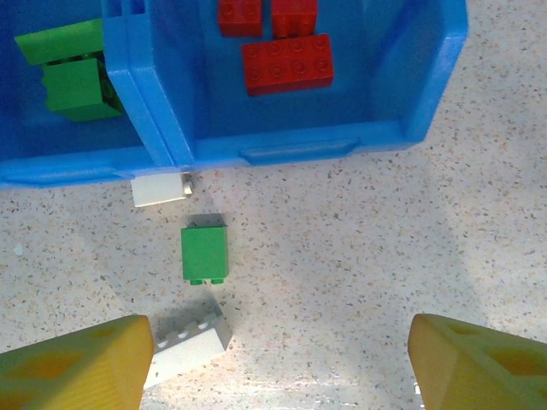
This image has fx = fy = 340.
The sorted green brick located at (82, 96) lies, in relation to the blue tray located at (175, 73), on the left side of it in the image.
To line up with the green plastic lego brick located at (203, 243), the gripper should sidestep left.
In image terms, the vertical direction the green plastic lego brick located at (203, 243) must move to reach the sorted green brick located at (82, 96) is up.
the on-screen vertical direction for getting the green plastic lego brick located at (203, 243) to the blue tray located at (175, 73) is up
